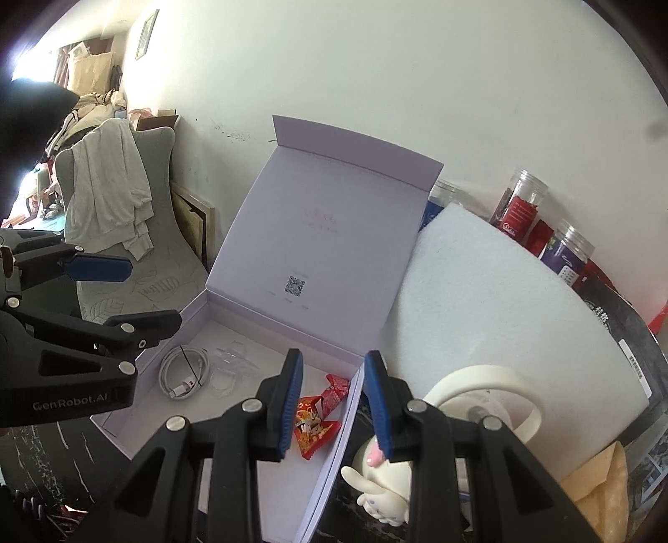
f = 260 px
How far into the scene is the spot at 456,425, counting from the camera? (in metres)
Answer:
Around 0.069 m.
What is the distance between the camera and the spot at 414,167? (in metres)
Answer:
Around 0.277 m.
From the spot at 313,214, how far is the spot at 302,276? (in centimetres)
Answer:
Around 8.0 cm.
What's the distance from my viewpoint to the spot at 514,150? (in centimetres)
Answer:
Around 27.2 cm.
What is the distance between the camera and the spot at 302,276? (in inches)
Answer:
Around 11.8 in.
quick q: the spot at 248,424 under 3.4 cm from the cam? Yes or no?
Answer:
No.
